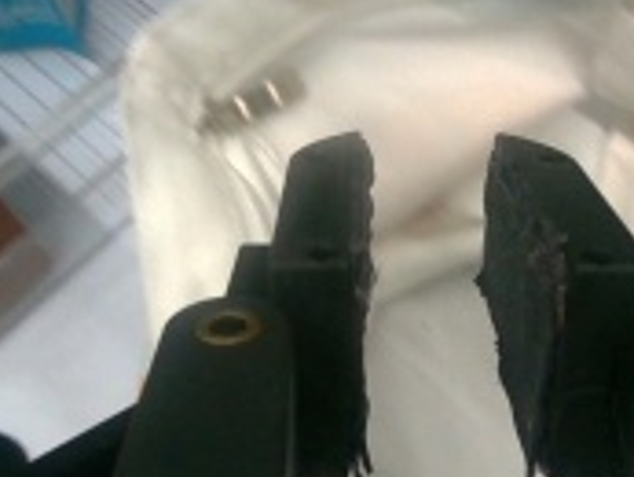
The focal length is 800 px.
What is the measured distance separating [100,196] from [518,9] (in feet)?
0.53

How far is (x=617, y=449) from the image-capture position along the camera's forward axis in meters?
0.08

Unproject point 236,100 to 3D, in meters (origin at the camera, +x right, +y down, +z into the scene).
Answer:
(-0.023, -0.040, 0.227)

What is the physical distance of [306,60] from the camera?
22.5 cm

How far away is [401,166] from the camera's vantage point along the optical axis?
233 mm

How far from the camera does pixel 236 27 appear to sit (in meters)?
0.21

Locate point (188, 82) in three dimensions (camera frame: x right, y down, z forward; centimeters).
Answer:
(-3.5, -4.3, 21.9)

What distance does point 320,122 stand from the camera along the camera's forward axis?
0.23m

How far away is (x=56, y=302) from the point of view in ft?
0.91

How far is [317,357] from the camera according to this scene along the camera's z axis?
0.08 m

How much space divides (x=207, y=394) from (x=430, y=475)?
198 mm

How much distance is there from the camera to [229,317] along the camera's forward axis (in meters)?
0.07

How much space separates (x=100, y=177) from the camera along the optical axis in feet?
0.96

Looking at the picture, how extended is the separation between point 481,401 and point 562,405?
0.18 m

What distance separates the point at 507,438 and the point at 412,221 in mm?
73

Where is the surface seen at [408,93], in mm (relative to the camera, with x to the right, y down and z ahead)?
(27, -42, 226)

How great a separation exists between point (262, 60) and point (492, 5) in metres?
0.07

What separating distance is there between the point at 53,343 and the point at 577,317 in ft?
0.74
